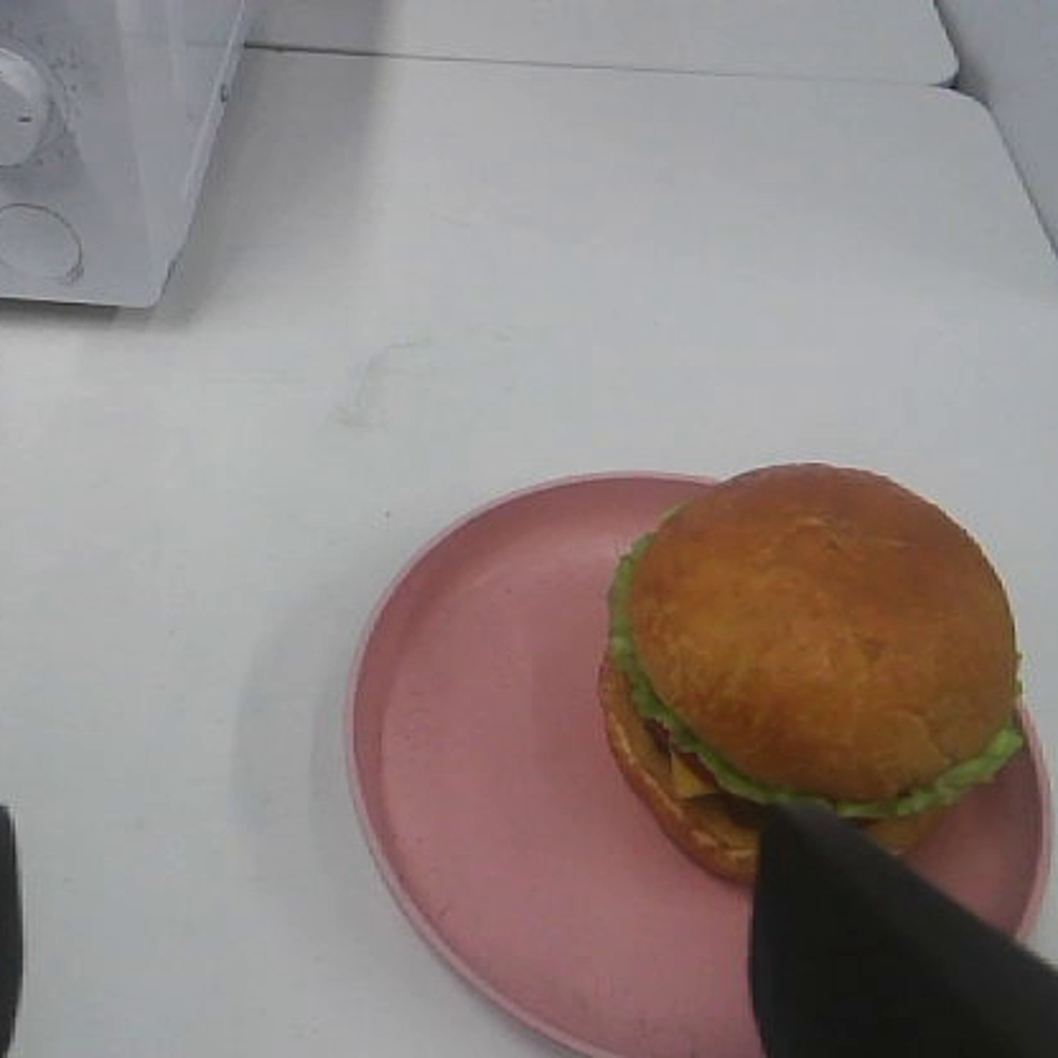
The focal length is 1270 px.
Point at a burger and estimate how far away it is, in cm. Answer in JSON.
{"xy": [815, 649], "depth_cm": 32.6}
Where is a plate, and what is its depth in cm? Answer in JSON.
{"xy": [466, 738], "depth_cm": 40.8}
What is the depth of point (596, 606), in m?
0.442
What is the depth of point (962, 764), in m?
0.344
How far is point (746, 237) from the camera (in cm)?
59.3
